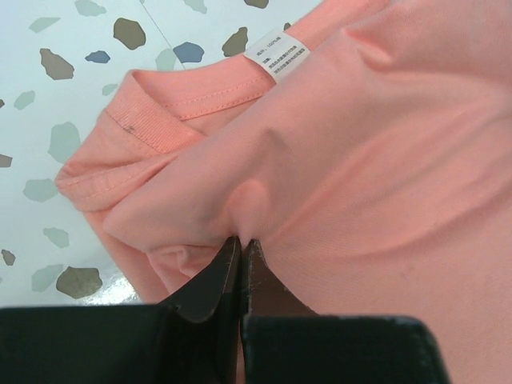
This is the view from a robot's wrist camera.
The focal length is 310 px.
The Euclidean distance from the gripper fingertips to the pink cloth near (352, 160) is 6.8 cm.
